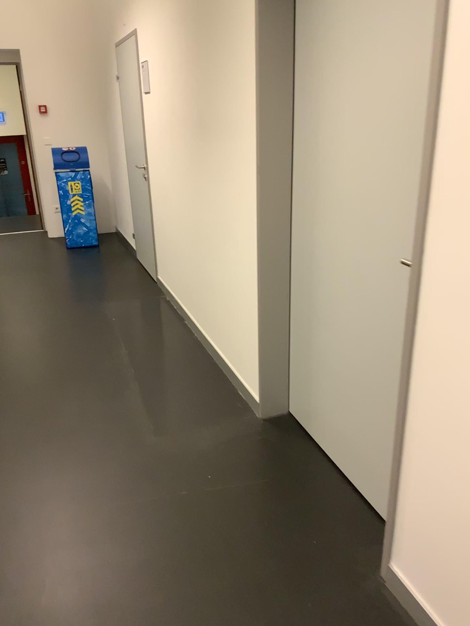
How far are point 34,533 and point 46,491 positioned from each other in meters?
0.22

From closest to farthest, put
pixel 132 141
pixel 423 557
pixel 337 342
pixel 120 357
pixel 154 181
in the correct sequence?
pixel 423 557
pixel 337 342
pixel 120 357
pixel 154 181
pixel 132 141

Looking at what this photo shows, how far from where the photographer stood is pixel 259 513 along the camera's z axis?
6.52 feet

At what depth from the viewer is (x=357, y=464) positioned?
2049 mm

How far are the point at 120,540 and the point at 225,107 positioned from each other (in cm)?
190

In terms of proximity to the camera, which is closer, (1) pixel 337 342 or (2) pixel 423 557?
(2) pixel 423 557

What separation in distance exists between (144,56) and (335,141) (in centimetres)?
248

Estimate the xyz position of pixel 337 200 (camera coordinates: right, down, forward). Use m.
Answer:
(0.38, -0.39, 1.90)

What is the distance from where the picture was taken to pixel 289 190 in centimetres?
223

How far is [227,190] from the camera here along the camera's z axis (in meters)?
2.57

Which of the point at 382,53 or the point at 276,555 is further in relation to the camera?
the point at 276,555

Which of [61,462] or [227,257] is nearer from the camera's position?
[61,462]

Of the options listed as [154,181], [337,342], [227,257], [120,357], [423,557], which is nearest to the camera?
[423,557]

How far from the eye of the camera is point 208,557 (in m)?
1.79

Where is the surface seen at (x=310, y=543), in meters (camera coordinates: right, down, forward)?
(0.27, 0.84, 1.84)

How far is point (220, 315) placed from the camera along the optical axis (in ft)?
9.78

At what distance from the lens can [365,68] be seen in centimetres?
164

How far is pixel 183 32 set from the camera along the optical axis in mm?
3008

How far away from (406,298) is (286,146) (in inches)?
37.0

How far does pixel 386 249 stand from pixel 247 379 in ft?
4.13

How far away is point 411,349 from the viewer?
1353mm

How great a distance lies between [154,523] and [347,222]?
1.32 m

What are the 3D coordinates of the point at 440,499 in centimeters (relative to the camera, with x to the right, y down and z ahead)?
(54, 51, 136)
